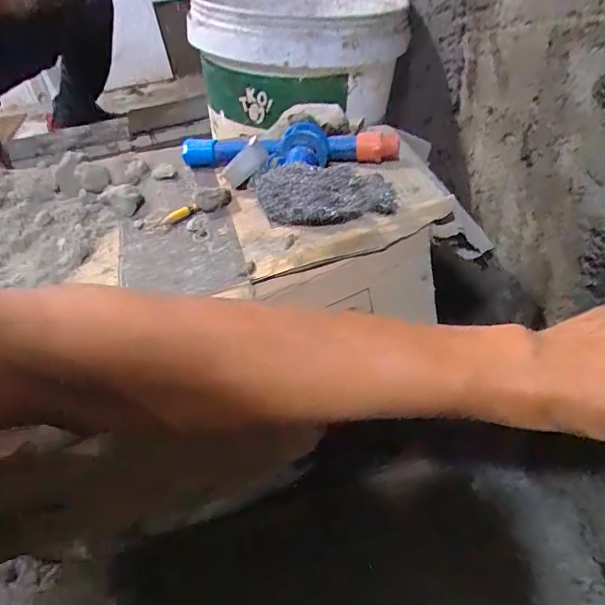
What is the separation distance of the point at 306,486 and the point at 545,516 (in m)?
0.263

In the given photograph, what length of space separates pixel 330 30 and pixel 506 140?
237mm

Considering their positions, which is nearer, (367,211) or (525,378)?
(525,378)

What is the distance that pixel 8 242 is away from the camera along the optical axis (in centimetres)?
43.6

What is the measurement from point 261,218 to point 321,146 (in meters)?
0.098

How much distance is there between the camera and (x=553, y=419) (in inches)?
9.73

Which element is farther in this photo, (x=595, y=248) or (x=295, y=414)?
(x=595, y=248)

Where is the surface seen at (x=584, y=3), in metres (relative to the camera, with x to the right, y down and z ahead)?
(0.218, -0.230, 0.374)

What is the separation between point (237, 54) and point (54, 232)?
33.1cm

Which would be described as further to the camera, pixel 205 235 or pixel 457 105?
pixel 457 105

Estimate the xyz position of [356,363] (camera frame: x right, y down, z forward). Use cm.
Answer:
(2.7, 3.0, 24.2)

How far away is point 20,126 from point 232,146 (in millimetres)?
1984

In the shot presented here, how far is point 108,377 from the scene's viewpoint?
0.728 feet

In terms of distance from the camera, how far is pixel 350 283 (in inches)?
14.76

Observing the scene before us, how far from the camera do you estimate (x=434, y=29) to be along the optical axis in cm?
63.4

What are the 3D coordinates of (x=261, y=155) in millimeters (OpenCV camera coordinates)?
(-37, -133, 438)

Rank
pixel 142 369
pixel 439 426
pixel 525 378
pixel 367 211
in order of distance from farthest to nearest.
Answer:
pixel 439 426 → pixel 367 211 → pixel 525 378 → pixel 142 369

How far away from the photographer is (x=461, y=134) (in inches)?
23.97

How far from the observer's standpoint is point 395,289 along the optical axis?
398 millimetres

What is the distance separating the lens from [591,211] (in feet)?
1.037

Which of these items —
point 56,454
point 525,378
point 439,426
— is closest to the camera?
point 525,378

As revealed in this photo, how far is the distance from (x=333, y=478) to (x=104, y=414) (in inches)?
16.29

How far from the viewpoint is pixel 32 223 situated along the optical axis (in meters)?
0.447
